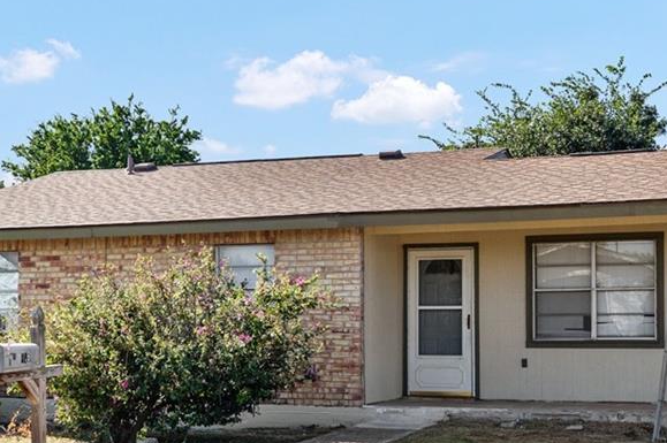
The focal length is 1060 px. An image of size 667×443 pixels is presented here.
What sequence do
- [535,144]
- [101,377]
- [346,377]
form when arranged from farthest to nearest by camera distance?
1. [535,144]
2. [346,377]
3. [101,377]

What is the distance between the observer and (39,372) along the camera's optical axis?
8716mm

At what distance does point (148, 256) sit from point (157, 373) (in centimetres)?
394

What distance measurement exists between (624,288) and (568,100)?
27934 millimetres

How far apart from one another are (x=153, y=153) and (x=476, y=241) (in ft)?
87.1

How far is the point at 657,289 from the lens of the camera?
1417 cm

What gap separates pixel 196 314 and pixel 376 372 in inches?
131

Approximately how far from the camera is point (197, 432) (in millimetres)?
13258

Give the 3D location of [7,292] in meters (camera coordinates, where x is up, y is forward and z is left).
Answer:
(-1.10, 16.23, 5.00)

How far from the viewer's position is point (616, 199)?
13.0 meters

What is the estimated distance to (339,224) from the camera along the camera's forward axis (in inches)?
553

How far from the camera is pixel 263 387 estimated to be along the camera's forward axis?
1202cm

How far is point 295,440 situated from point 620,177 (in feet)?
19.0

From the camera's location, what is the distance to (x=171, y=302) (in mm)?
12079

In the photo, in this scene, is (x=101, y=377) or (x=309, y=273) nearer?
(x=101, y=377)

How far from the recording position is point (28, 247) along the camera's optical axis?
16070 mm

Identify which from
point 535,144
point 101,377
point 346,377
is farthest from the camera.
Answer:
point 535,144

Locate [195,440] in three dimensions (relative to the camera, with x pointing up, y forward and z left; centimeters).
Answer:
(-258, 1236, 163)

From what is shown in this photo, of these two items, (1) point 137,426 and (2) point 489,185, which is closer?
(1) point 137,426

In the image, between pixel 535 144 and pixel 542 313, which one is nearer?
pixel 542 313

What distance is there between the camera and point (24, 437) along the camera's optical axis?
43.1 feet

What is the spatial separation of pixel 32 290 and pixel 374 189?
537 centimetres

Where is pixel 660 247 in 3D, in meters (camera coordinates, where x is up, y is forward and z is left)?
(-0.36, 14.20, -4.37)
